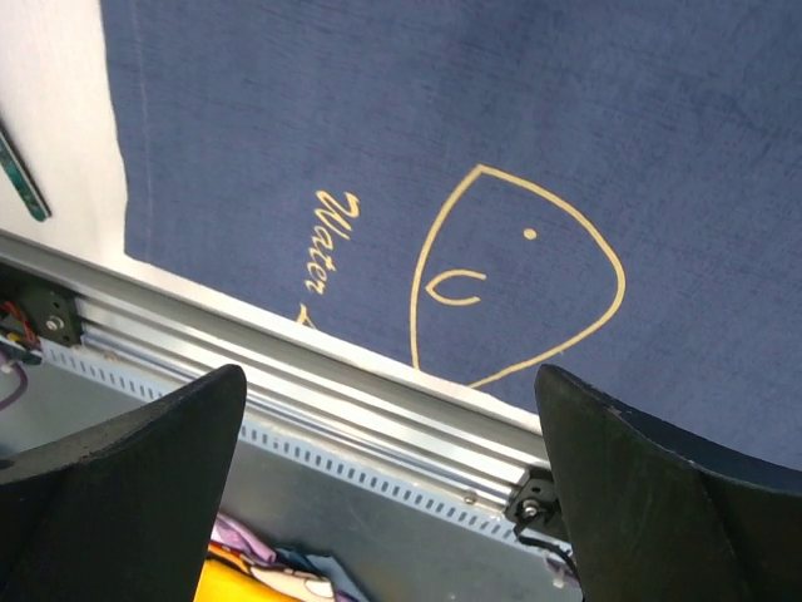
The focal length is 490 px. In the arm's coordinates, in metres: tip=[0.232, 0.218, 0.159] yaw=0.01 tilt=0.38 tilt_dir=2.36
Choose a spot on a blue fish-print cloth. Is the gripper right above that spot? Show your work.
Blue fish-print cloth: pixel (478, 188)
Where the gripper would land: (465, 197)
Gap right in the image ≈ 0.007 m
Gap up in the image ≈ 0.006 m
Image right, in the arm's axes = (cos(yaw), sin(yaw)) = (cos(0.01), sin(0.01)) = (1.000, 0.010)
Image up, in the arm's axes = (-sin(yaw), cos(yaw)) = (-0.010, 1.000)
Move = gap right × image right + gap up × image up = 0.007 × (1.000, 0.010) + 0.006 × (-0.010, 1.000) = (0.007, 0.006) m
New position = tip + move = (0.232, 0.218) + (0.007, 0.006) = (0.239, 0.224) m
Length of the move = √(0.007² + 0.006²) = 0.009 m
Lined up (within 0.02 m)? 0.009 < 0.02, so yes
